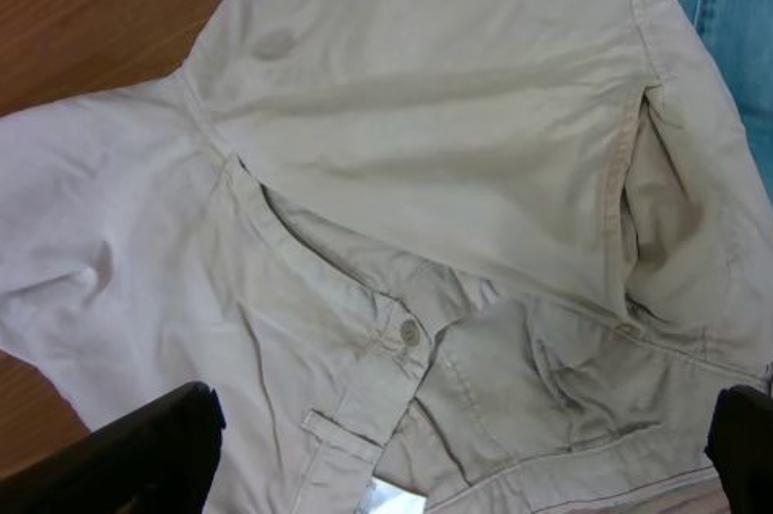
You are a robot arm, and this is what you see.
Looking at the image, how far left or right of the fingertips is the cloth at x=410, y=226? 3.8 cm to the left.
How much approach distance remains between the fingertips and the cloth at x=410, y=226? It's 25.0 cm.
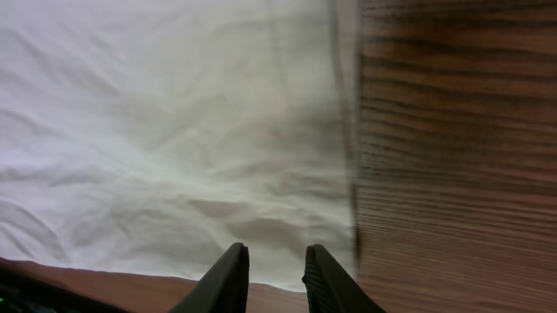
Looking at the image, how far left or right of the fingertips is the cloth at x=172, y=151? 7.3 cm to the left.
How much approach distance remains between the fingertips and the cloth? It's 10.8 cm.
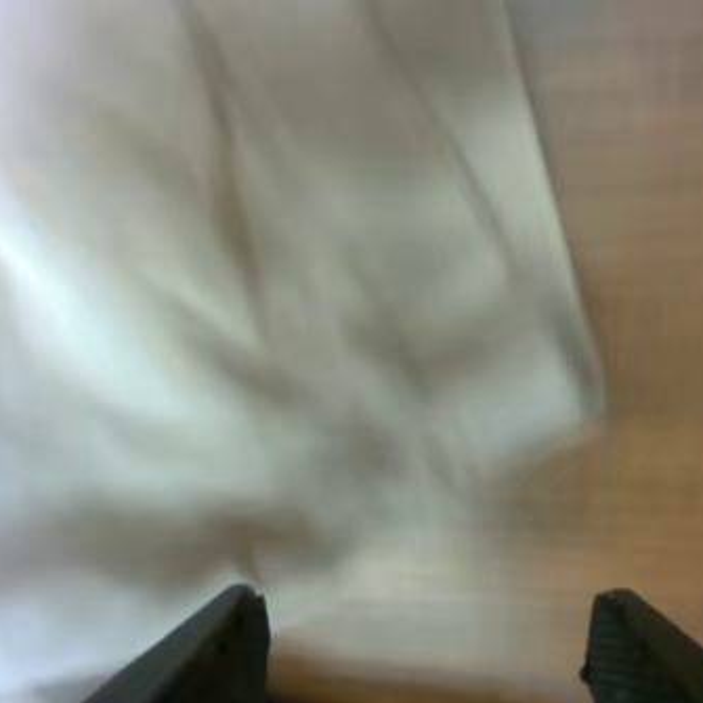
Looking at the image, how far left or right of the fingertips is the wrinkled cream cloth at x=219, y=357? 4.6 cm to the left.
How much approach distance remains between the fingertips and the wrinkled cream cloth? It's 6.7 cm.
